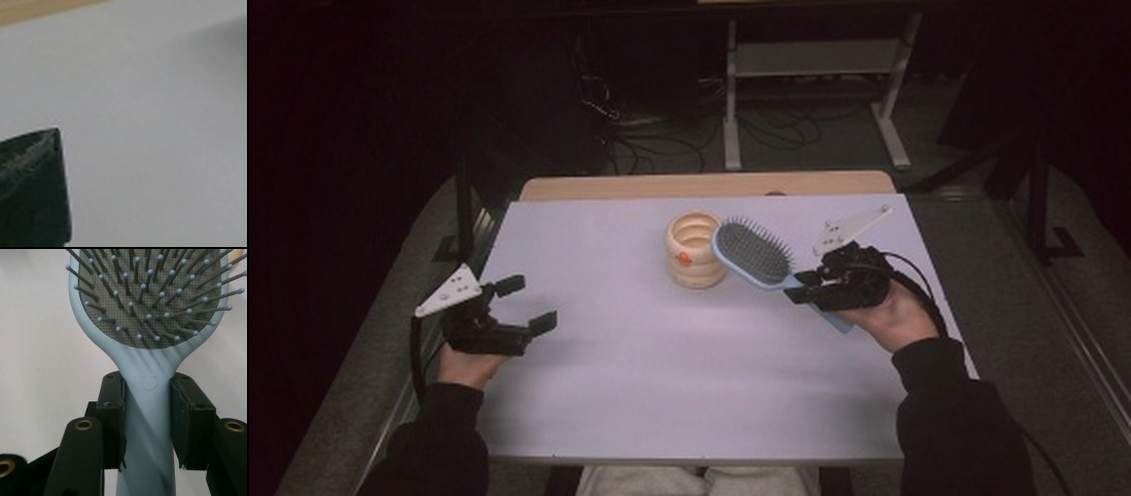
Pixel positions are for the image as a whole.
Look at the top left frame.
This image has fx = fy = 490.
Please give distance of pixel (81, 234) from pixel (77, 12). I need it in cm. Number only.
23.6
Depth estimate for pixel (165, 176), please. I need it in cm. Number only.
26.5
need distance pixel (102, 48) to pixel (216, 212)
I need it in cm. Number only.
17.9
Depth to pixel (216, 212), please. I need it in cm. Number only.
24.1
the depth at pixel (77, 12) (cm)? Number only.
42.6
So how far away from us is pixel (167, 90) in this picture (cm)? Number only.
32.7
